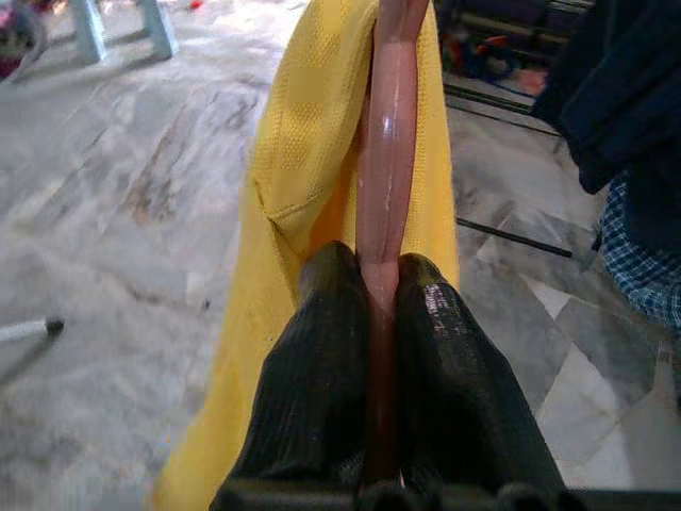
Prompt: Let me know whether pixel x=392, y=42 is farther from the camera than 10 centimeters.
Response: no

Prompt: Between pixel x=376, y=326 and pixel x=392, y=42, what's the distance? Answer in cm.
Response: approximately 5.2 centimeters

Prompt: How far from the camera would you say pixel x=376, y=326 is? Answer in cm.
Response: approximately 7.7 centimeters

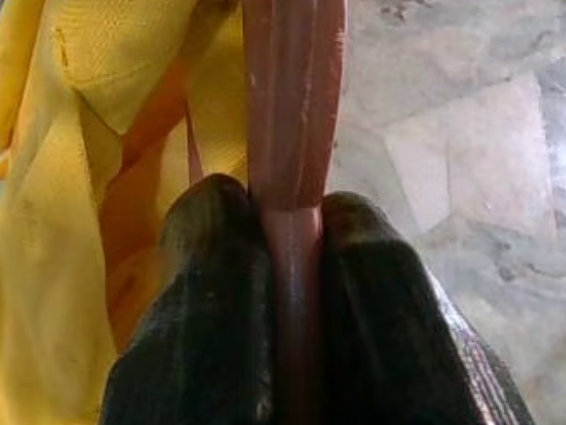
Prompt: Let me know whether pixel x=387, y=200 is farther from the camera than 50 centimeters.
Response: yes

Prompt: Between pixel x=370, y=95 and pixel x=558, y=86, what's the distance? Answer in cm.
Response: approximately 39.8 centimeters

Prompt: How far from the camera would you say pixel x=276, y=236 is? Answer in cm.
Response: approximately 7.9 centimeters

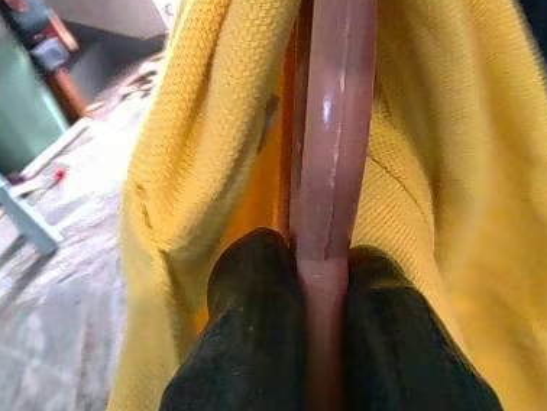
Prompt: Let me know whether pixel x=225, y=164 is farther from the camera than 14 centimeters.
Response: no

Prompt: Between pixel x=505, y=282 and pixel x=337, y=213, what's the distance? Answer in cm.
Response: approximately 6.9 centimeters

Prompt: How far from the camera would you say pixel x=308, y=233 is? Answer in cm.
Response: approximately 8.1 centimeters

